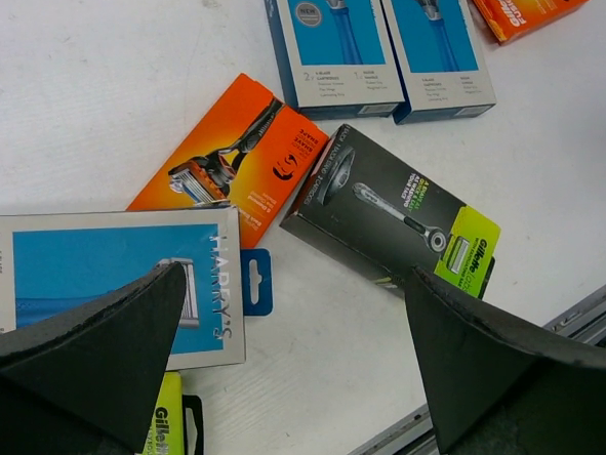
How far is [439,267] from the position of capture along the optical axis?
35.1cm

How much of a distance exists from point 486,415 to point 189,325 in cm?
23.3

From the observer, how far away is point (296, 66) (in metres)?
0.368

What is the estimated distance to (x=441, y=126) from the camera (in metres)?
0.445

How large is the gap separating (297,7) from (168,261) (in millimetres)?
268

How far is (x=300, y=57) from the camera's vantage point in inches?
14.58

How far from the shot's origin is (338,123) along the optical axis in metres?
0.407

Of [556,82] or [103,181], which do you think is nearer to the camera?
[103,181]

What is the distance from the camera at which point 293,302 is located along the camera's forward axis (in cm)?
36.2

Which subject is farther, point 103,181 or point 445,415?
point 103,181

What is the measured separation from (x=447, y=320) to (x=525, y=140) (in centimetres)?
45.9

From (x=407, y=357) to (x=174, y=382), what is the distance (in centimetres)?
21.8

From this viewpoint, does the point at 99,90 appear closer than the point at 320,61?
Yes

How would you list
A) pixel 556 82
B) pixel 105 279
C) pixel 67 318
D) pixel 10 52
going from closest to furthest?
pixel 67 318 < pixel 105 279 < pixel 10 52 < pixel 556 82

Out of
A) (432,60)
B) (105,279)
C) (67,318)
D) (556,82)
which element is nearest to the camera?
(67,318)

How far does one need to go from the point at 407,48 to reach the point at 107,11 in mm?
288

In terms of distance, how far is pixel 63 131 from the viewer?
0.332m

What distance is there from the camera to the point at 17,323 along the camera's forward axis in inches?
10.34

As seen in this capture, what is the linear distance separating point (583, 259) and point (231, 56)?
462 millimetres

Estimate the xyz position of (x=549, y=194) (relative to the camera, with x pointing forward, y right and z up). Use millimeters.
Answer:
(475, 295, 40)

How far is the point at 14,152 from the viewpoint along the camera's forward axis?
0.319 meters

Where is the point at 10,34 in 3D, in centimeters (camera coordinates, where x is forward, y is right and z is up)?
(33.3, -24.2, 16.0)

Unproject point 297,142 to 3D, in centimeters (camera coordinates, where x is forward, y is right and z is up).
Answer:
(36.3, -0.5, 7.6)
